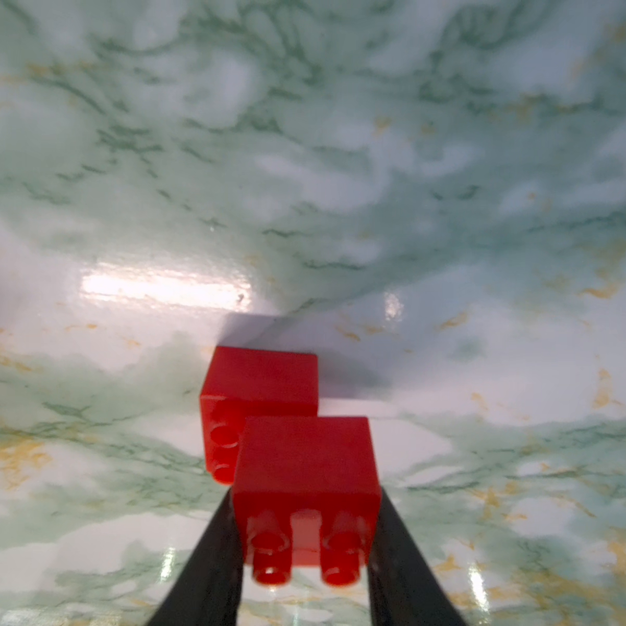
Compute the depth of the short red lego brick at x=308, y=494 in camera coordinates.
7.0 cm or so.
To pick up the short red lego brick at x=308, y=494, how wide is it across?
3.0 cm
